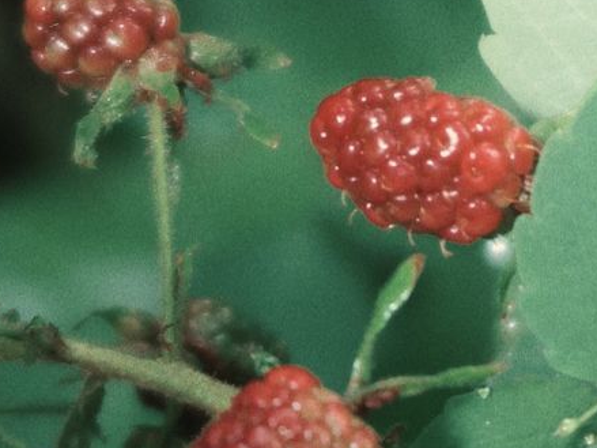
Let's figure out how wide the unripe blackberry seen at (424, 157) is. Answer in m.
Approx. 0.012 m.
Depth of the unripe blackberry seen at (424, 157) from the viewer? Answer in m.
Approx. 0.228 m.
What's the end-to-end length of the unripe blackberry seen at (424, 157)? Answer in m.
Approx. 0.020 m.
